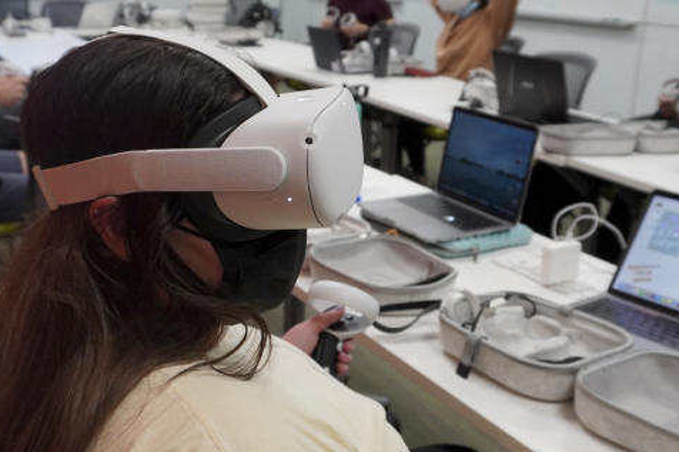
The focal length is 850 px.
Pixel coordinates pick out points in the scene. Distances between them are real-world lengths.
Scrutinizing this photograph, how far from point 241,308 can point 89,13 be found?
246 inches

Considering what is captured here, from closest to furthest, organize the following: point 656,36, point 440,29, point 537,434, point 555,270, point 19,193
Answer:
1. point 537,434
2. point 555,270
3. point 19,193
4. point 656,36
5. point 440,29

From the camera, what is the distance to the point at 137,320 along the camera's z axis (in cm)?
77

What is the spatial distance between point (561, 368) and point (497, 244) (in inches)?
29.9

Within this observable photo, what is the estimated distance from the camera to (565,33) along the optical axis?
6440 mm

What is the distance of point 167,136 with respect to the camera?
0.75 m

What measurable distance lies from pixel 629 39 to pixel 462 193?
403cm

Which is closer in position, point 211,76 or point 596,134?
point 211,76

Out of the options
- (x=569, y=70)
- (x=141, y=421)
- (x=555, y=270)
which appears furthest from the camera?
(x=569, y=70)

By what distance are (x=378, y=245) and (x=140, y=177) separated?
4.30 ft

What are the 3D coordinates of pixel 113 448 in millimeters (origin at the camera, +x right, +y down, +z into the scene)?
(-190, 188, 695)

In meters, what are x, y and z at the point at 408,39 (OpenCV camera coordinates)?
(0.44, -1.23, 5.85)

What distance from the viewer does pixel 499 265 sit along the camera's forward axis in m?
2.09

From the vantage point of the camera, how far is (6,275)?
0.86m

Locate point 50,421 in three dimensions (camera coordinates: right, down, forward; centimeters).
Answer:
(-25, 17, 71)

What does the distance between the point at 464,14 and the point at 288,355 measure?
4.42 m

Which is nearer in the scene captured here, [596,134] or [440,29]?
[596,134]

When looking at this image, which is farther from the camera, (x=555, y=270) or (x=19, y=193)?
(x=19, y=193)

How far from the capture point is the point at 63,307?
747 mm

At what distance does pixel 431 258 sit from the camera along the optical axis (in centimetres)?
188

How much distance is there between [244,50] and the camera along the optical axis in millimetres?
5830

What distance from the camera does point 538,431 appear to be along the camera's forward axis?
1.39 metres

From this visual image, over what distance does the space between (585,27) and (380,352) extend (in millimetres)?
5106
